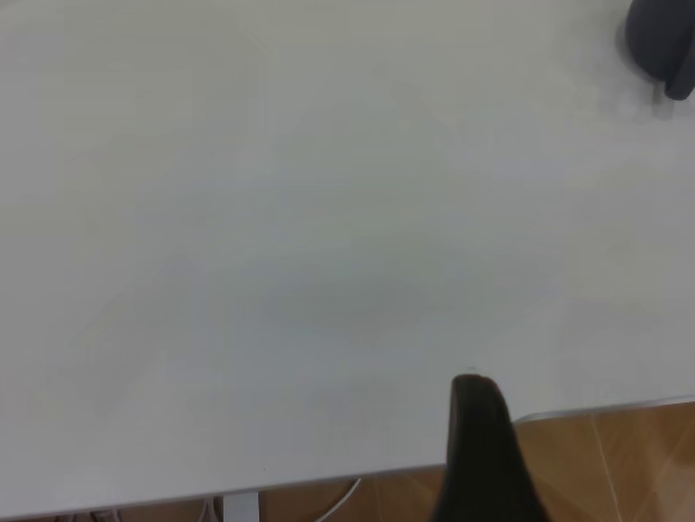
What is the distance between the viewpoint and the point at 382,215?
51.1 centimetres

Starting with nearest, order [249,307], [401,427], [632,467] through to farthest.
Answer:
[401,427]
[249,307]
[632,467]

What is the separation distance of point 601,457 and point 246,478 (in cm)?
89.3

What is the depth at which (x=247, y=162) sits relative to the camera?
53.8 cm

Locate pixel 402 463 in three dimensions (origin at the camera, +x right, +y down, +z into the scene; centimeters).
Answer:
(3.5, 12.8, 43.1)

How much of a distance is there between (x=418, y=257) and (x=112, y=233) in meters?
0.228

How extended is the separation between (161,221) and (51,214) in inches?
3.31

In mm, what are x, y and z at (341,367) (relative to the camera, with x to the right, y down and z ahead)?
(-4, 72, 461)

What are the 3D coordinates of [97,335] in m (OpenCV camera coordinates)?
(-0.173, 0.052, 0.480)

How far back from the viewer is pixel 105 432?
1.477 feet

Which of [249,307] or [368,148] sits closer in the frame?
[249,307]

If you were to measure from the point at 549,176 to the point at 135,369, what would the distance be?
33.0 centimetres

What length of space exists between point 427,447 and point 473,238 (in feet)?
1.346

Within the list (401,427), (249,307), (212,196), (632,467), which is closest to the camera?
(401,427)

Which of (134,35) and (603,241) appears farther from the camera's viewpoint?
(134,35)

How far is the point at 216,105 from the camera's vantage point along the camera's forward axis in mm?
565

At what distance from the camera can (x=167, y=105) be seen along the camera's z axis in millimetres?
567

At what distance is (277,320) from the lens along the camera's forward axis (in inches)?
18.81

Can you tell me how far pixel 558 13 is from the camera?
591mm

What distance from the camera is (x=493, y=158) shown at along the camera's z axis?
52.8 cm

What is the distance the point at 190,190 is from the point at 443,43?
9.66 inches

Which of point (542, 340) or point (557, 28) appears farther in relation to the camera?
point (557, 28)

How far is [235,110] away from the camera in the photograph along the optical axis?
56.1 cm
